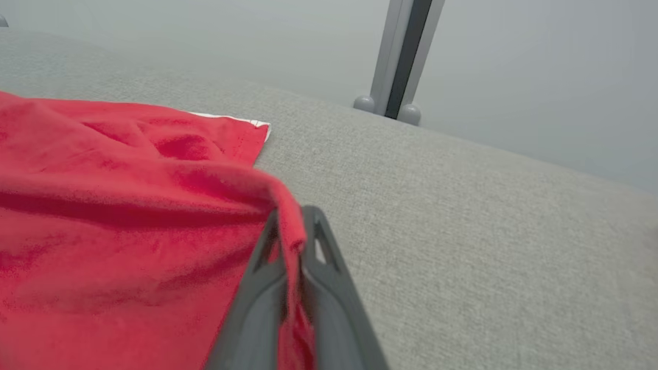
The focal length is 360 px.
How much extra depth does the surface at (263, 11) have over the surface at (54, 38)? Round it.
22 centimeters
Estimate how far the surface at (5, 269) lies from the surface at (422, 35) in the physical scene. Round it.
61 centimeters
I want the depth gap: how far behind the surface at (5, 269) is the surface at (435, 136)? Round it.
22 centimeters
How far away does the surface at (167, 49) sit from the point where this was shot? Round it.
77 centimeters
For this image, determine the depth of the surface at (326, 24). Round it.
63 centimeters
